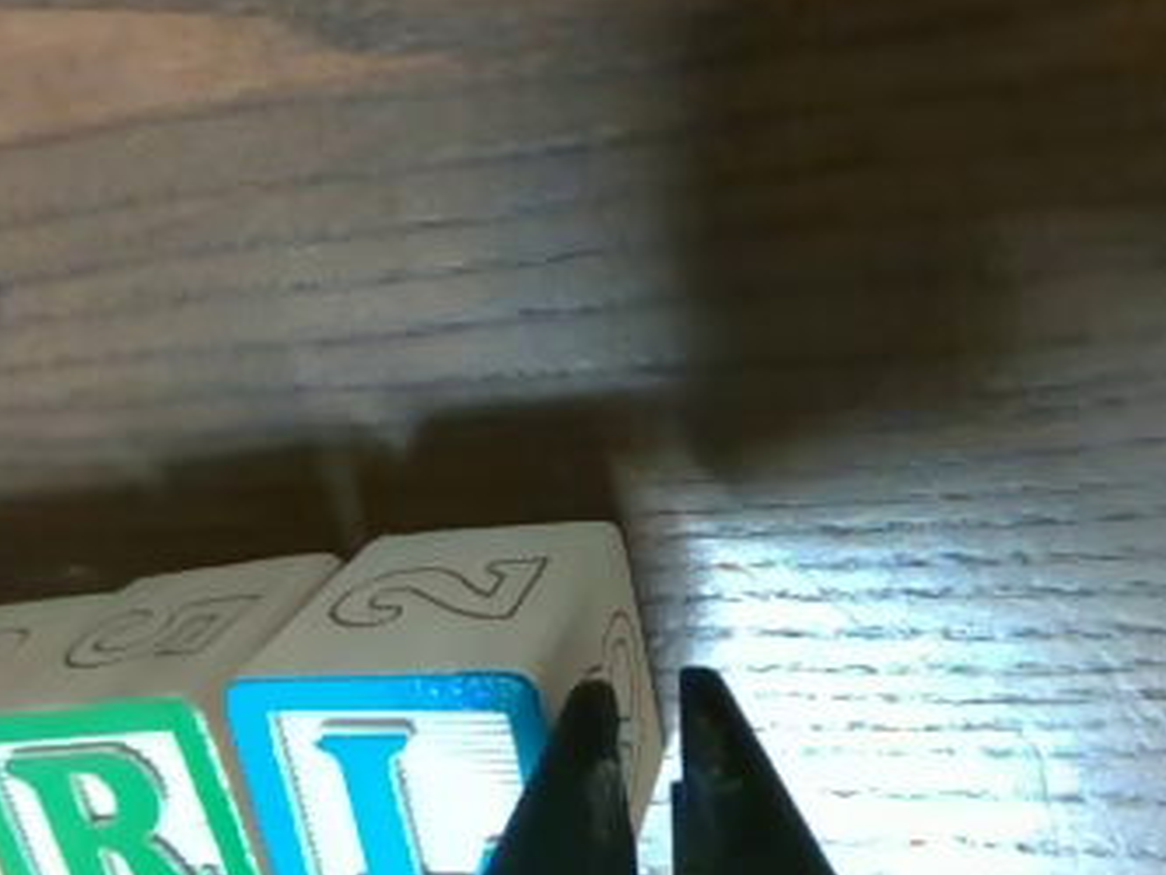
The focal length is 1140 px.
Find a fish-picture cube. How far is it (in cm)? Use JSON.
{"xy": [414, 677], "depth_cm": 9.6}
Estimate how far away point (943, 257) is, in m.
0.105
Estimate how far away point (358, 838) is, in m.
0.101
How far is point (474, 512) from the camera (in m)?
0.124
